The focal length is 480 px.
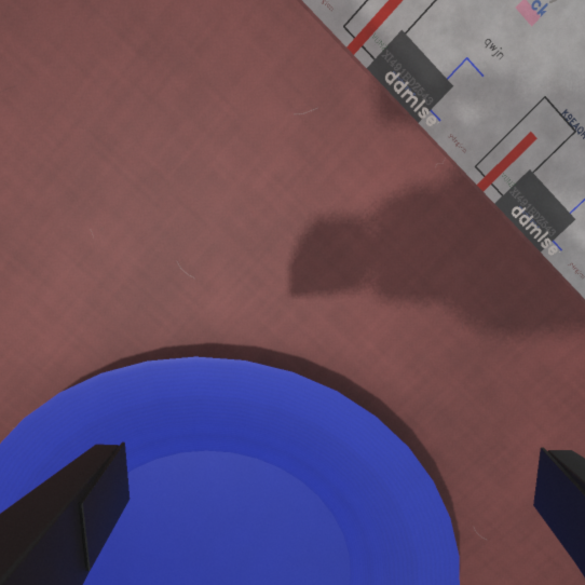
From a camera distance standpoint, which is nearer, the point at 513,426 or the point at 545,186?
the point at 513,426

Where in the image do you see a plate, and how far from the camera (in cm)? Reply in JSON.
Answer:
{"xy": [241, 486], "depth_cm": 23.9}

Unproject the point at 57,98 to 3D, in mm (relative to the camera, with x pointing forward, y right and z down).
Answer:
(203, -100, -82)

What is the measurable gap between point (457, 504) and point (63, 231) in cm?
23.5

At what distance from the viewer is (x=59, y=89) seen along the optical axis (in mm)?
202

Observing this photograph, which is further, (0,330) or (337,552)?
(337,552)

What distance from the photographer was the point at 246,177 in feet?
0.689

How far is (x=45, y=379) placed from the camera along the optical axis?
0.231 meters

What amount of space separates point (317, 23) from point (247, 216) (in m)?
0.084

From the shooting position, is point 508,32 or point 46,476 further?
point 508,32

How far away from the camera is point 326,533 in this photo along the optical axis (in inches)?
9.64

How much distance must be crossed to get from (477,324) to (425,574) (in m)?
0.129

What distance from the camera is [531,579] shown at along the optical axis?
0.839 ft

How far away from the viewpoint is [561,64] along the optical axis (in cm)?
85.2

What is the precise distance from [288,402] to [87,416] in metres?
0.093

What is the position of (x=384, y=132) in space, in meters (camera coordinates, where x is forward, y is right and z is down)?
(0.206, 0.040, -0.069)

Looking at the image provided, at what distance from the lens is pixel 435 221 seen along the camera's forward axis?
21.4 cm

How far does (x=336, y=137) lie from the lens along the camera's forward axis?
20.6 cm
